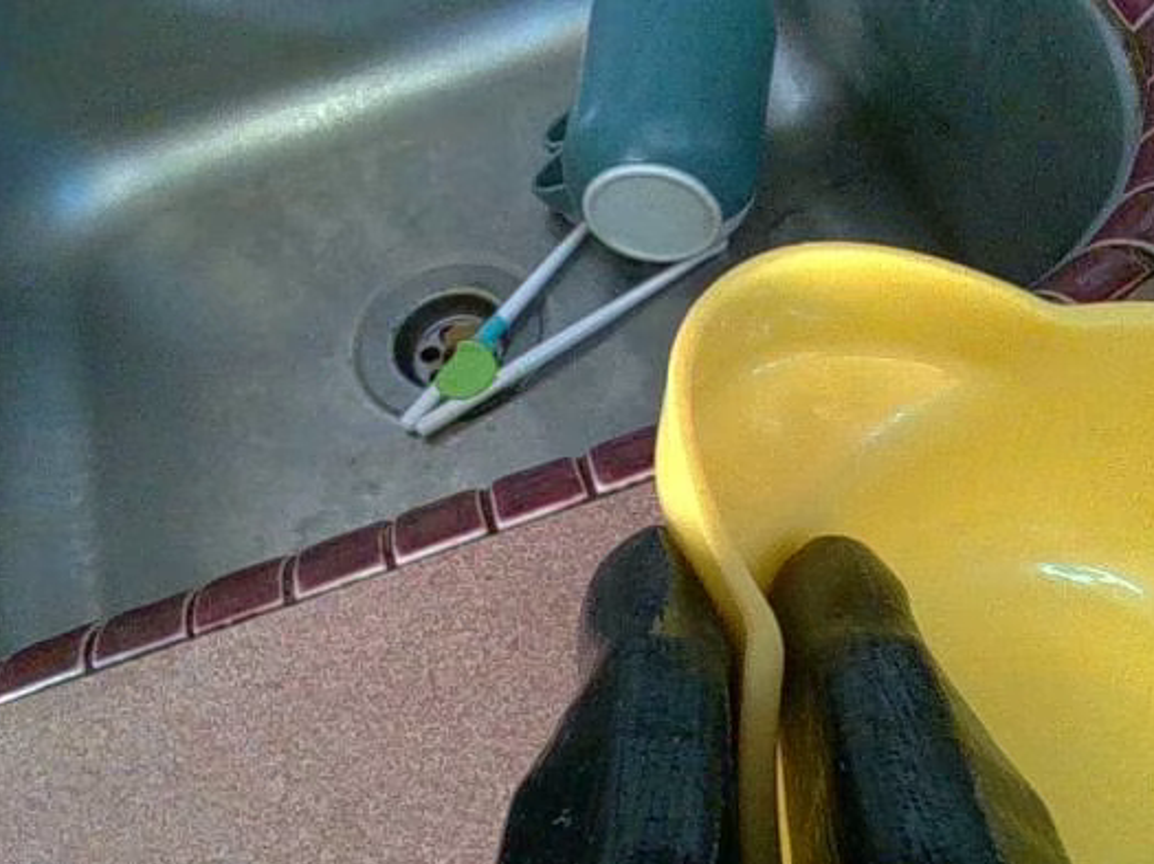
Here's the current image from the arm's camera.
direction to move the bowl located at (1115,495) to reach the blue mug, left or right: left
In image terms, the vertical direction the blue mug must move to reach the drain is down.
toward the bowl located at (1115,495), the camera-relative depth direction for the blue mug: closer
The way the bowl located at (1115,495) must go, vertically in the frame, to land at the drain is up.
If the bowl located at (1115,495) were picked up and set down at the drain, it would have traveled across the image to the left.
